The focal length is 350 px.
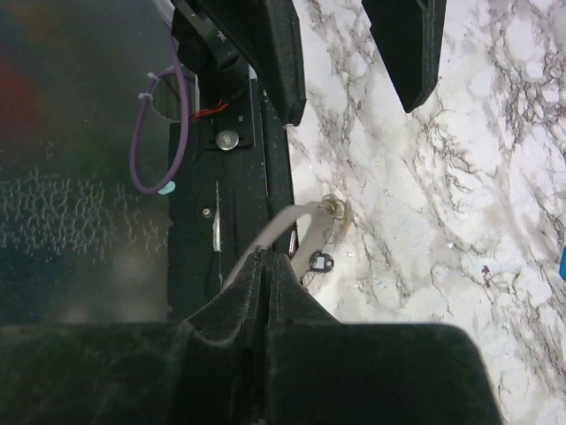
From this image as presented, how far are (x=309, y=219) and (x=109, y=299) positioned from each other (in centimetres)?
25.2

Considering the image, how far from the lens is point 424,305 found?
1.254 feet

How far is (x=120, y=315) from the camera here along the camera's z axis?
39.2 cm

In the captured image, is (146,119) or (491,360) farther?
(146,119)

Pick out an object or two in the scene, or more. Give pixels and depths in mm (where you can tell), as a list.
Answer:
- keyring [285, 227]
- small dark-outlined key [323, 261]: 403 mm

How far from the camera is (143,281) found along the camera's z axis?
0.403 m

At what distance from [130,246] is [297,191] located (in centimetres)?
21.4

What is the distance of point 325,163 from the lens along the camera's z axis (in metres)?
0.443

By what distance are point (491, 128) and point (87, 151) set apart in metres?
0.536

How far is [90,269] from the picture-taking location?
411mm

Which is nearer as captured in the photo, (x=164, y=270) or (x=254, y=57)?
(x=254, y=57)

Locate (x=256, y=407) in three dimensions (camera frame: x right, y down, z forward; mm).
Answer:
(-6, 39, 69)

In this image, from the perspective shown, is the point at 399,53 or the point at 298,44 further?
the point at 399,53

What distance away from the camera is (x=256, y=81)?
48.9 centimetres

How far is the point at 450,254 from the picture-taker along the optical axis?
399 mm

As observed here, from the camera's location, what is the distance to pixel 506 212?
412 millimetres

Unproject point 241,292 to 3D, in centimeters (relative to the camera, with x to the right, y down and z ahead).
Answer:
(-1.2, 2.1, 9.6)

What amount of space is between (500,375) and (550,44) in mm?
456
